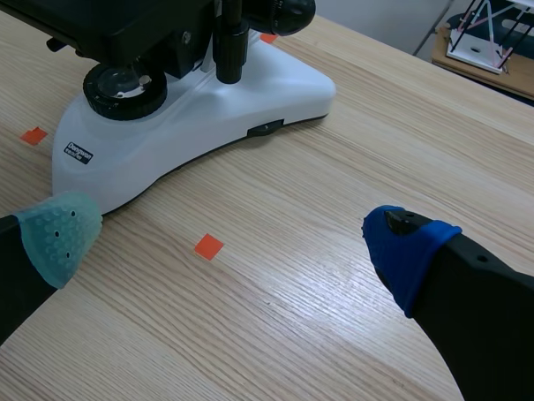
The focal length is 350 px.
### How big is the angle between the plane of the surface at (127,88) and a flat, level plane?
Around 12°

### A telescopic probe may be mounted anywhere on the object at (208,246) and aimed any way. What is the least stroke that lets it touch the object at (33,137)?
Around 19.5 centimeters

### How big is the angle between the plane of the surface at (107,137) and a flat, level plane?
Around 32°

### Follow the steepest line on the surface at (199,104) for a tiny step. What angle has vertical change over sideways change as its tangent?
Around 35°

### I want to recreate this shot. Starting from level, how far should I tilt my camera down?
Around 57°

